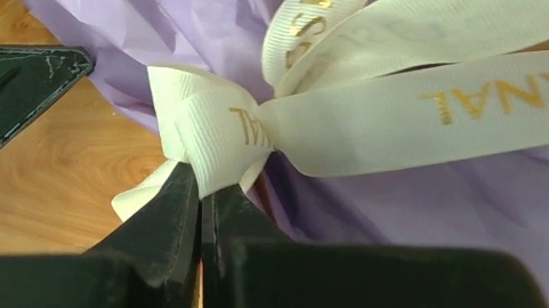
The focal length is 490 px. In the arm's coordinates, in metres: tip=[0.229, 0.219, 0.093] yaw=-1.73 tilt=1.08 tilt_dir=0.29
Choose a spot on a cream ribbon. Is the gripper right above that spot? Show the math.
Cream ribbon: at (409, 104)
Going straight down, the gripper lands at: (307, 154)
Offset right in the picture: about 0.057 m
Offset up in the picture: about 0.018 m
Picture right, in the arm's axes = (cos(yaw), sin(yaw)) = (cos(-1.73), sin(-1.73)) = (-0.159, -0.987)
Picture up, in the arm's axes = (-sin(yaw), cos(yaw)) = (0.987, -0.159)
Move = offset right * picture right + offset up * picture up = 0.057 * (-0.159, -0.987) + 0.018 * (0.987, -0.159) = (0.009, -0.059) m
New position = tip + move = (0.229, 0.219) + (0.009, -0.059) = (0.238, 0.160) m
Distance to move = sqrt(0.009^2 + (-0.059)^2) = 0.060 m
Lined up (within 0.02 m)? 0.060 >= 0.02, so no
